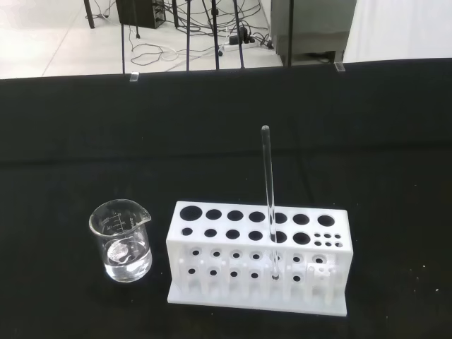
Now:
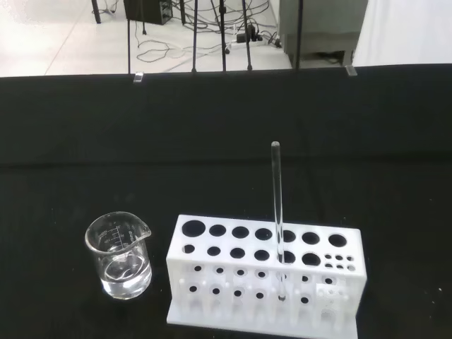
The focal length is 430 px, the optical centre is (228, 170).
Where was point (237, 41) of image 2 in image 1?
[230, 43]
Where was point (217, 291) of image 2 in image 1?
[214, 272]
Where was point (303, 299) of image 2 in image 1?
[295, 278]
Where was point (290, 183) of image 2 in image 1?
[282, 173]
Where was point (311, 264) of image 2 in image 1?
[302, 242]
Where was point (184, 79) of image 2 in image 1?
[179, 77]
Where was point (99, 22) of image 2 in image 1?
[93, 27]
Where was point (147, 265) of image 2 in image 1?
[148, 251]
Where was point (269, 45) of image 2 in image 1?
[261, 47]
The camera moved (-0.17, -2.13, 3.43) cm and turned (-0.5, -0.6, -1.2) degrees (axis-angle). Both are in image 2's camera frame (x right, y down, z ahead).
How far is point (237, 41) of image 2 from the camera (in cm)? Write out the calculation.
In image 1: (230, 43)
Lens distortion: small
Corrected for the turn = (230, 43) rotated by (0.5, 0.6, 1.2) degrees = (237, 39)
Shift in y = 39 − 41 = -2 px, too small to triangulate
Depth by eye ≈ 274.8 cm
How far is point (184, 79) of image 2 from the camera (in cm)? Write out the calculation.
In image 1: (179, 77)
Lens distortion: small
Corrected for the turn = (179, 77) rotated by (0.5, 0.6, 1.2) degrees = (185, 72)
Shift in y = 72 − 79 = -7 px, too small to triangulate
Depth by eye ≈ 99.5 cm
